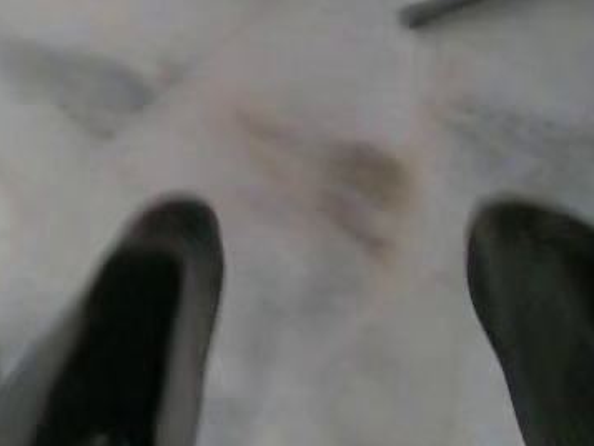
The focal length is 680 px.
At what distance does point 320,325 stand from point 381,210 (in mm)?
128

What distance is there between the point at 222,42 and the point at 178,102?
8.4 cm

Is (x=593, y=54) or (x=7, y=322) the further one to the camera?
(x=593, y=54)

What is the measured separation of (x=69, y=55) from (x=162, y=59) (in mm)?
100

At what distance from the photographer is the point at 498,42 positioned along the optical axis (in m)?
0.739

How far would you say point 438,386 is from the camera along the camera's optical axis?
2.156 ft

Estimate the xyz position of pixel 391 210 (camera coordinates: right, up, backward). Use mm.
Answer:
(93, 12, -677)

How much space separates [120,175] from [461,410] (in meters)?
0.398

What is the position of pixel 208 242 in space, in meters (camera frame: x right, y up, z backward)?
(-0.013, -0.003, -0.101)

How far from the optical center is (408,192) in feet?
2.235

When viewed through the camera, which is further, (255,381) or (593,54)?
(593,54)

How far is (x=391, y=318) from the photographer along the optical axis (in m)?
0.663

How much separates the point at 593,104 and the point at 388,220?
0.856 ft

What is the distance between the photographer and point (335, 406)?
0.648 m

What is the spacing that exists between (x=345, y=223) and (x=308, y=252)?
0.046m

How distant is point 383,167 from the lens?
68.4 centimetres

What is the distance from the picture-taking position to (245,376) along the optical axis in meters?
0.642

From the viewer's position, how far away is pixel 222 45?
705 millimetres

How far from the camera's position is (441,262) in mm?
673

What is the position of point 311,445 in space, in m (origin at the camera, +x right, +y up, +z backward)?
(0.013, -0.206, -0.641)
